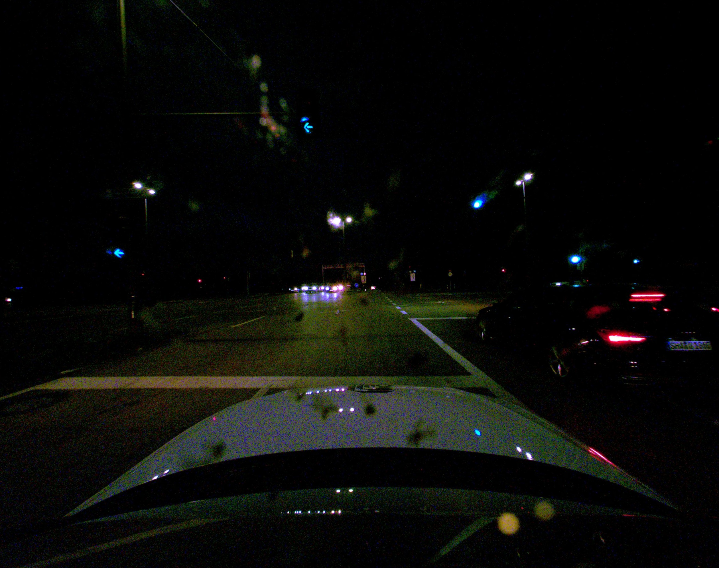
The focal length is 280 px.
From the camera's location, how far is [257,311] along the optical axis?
16.8 m

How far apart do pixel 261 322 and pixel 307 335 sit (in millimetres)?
4252

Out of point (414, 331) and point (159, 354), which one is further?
point (414, 331)

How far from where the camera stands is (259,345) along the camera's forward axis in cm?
720

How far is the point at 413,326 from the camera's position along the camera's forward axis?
973 cm

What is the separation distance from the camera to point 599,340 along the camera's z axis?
3485mm

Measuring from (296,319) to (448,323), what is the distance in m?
6.41

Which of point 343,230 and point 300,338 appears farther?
point 343,230

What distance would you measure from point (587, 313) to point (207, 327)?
11248mm

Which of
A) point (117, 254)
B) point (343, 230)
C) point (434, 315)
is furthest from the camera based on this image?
point (343, 230)

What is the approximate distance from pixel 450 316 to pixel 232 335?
343 inches

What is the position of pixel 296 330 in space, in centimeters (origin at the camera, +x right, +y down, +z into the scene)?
(-213, 154, 940)

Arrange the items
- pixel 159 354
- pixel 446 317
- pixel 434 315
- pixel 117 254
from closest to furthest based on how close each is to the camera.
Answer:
pixel 159 354 → pixel 117 254 → pixel 446 317 → pixel 434 315

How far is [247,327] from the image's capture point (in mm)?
10398

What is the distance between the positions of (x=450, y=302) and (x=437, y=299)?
3.12m

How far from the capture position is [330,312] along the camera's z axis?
1497 centimetres

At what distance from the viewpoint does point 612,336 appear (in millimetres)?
3375

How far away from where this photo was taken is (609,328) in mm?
3352

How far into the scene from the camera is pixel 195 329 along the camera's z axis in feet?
33.2

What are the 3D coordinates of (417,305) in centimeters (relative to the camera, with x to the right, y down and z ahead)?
(387, 142, 1823)

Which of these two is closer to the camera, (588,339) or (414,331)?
(588,339)

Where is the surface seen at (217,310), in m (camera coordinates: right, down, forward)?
(-9.32, 1.73, 18.48)

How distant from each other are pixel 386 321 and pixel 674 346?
8.27m
